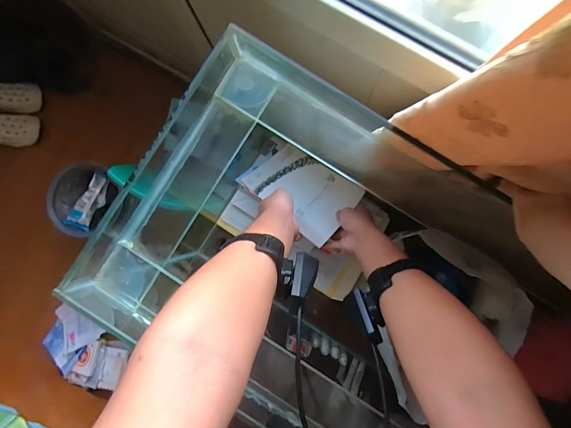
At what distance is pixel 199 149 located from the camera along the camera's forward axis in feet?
2.054

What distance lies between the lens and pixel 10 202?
54.30 inches

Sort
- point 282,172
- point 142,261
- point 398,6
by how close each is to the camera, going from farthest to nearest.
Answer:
point 398,6
point 282,172
point 142,261

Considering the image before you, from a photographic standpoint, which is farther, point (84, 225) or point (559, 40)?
point (84, 225)

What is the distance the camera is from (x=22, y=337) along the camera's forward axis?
3.867 ft

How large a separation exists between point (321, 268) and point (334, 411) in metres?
0.277

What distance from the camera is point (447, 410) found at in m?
0.248

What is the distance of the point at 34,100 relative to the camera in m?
1.276

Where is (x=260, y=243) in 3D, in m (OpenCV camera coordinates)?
(-0.027, 0.033, 0.353)

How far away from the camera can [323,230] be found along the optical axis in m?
0.580

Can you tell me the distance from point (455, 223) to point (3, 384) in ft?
4.966

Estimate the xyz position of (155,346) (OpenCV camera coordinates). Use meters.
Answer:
(-0.085, 0.088, 0.213)

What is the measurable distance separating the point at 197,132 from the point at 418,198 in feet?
1.368

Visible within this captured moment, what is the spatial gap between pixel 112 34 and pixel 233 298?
1.270 meters

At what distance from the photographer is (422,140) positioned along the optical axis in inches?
11.98

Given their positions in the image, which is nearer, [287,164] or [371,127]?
[371,127]

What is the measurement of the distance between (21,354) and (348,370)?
1192 mm

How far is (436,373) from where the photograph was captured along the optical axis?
0.901ft

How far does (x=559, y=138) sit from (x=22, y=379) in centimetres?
161.9

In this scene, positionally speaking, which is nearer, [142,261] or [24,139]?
[142,261]

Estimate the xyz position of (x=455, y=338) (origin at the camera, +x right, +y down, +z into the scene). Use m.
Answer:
(0.157, 0.115, 0.283)

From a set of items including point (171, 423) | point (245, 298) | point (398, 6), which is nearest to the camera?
point (171, 423)

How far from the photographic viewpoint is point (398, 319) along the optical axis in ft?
1.119
